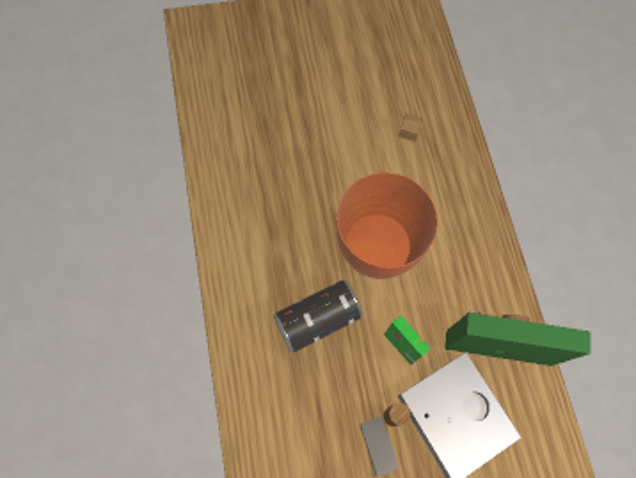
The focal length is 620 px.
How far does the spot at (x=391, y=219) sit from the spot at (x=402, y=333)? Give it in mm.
229
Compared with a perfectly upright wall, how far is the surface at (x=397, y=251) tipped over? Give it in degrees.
89
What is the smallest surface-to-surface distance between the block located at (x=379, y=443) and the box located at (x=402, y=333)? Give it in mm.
90
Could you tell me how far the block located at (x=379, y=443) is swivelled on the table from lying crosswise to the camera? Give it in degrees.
72
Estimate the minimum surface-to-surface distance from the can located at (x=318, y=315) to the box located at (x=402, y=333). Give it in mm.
42
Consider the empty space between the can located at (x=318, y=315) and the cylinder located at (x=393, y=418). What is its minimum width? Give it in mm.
133
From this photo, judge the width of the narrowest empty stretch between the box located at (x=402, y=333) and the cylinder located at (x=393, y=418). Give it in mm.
65
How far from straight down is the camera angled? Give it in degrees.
18
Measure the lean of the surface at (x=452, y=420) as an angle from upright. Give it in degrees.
89
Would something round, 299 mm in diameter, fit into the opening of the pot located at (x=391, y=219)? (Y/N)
N
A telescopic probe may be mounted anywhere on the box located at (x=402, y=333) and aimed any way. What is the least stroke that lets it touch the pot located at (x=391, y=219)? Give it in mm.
62
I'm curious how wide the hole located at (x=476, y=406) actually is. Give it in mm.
41
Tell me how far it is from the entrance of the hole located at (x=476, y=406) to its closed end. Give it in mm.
16
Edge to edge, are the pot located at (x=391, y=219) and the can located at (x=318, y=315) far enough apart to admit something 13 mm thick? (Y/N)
Y
